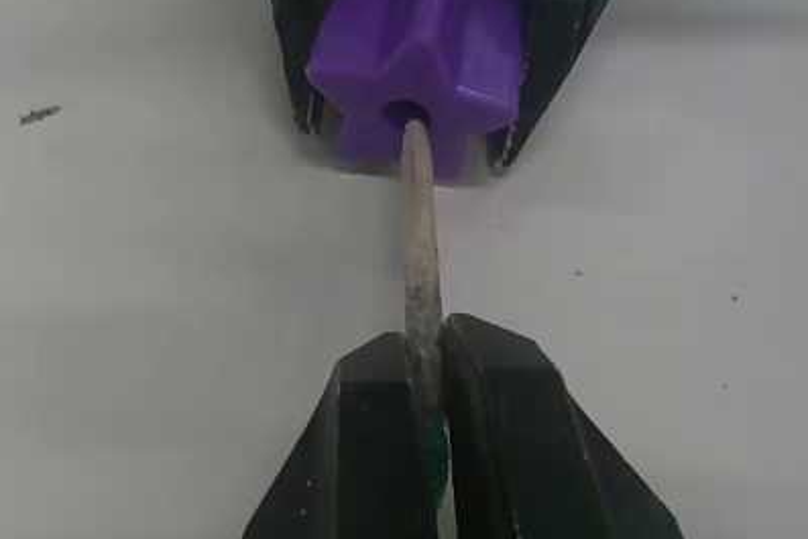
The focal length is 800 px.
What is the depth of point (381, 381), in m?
0.079
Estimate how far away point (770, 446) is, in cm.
11.7
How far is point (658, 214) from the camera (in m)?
0.136
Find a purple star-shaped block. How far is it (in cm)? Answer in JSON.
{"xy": [422, 31], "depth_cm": 11.6}
